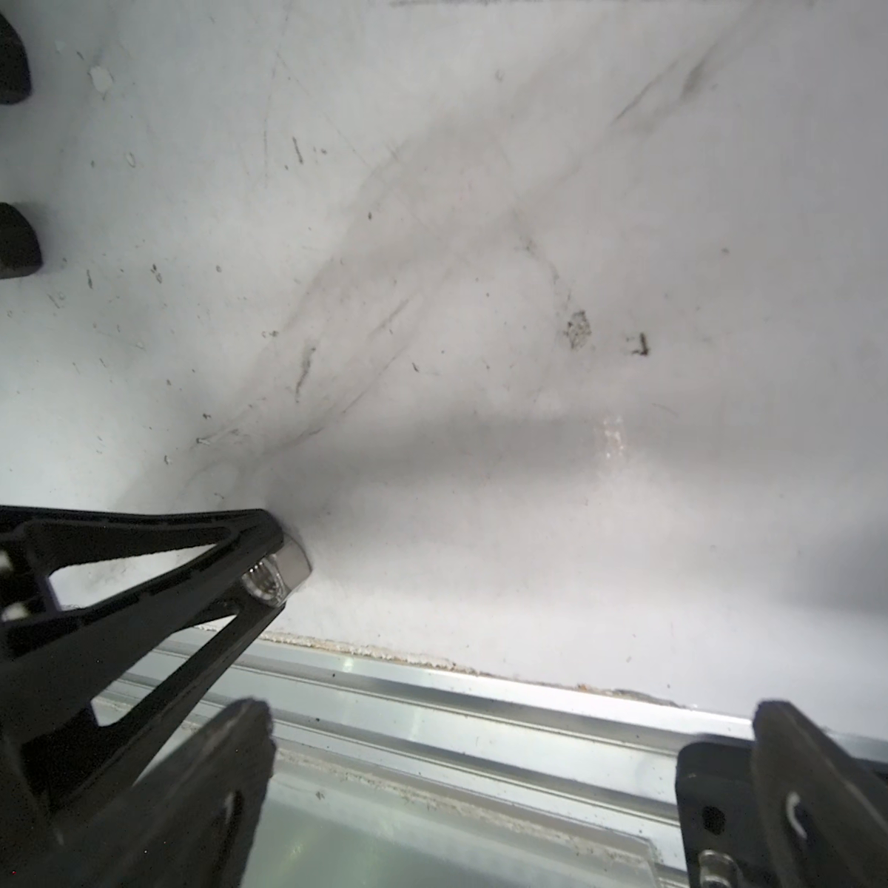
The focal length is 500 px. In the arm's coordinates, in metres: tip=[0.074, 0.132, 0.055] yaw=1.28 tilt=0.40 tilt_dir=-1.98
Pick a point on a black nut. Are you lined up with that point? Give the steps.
Black nut: at (1, 242)
Where the gripper would land: (583, 577)
Gap right in the image: about -0.200 m
Gap up in the image: about 0.076 m
Image right, in the arm's axes = (cos(yaw), sin(yaw)) = (cos(1.28), sin(1.28)) = (0.287, 0.958)
Image up, in the arm's axes = (-sin(yaw), cos(yaw)) = (-0.958, 0.287)
Move = gap right * image right + gap up * image up = -0.200 * (0.287, 0.958) + 0.076 * (-0.958, 0.287) = (-0.130, -0.170) m
Goal = tip + move = (0.074, 0.132) + (-0.130, -0.170) = (-0.056, -0.038) m
Length of the move = sqrt((-0.130)^2 + (-0.170)^2) = 0.214 m
Lined up (within 0.02 m)? 0.214 >= 0.02, so no
